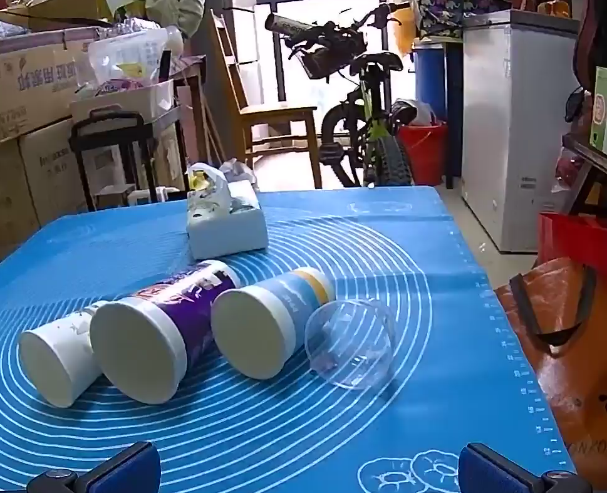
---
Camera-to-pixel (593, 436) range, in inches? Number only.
19.8
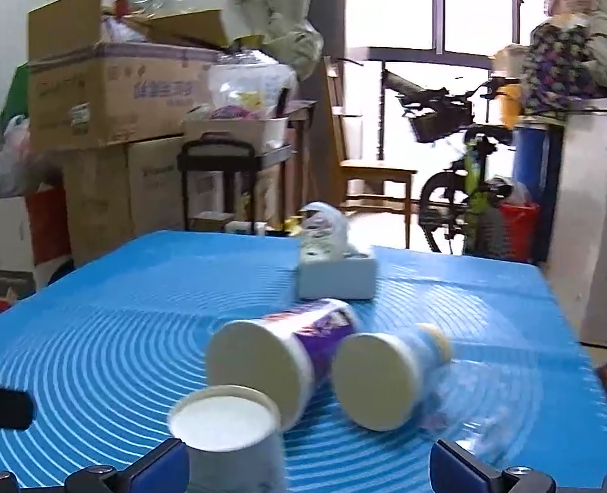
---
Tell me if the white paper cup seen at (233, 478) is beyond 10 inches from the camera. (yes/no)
no
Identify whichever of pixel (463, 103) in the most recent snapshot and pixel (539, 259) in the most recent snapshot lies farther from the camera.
pixel (539, 259) in the most recent snapshot
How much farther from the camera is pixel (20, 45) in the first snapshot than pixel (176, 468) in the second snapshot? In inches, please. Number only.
28.6
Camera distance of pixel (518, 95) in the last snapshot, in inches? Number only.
80.8
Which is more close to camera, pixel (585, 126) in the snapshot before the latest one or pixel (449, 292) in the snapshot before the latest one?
pixel (449, 292) in the snapshot before the latest one
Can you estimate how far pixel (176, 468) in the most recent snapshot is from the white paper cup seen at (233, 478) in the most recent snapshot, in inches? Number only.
3.3
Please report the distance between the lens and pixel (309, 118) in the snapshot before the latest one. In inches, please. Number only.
79.5
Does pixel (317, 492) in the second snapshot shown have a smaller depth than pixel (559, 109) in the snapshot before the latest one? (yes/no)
yes
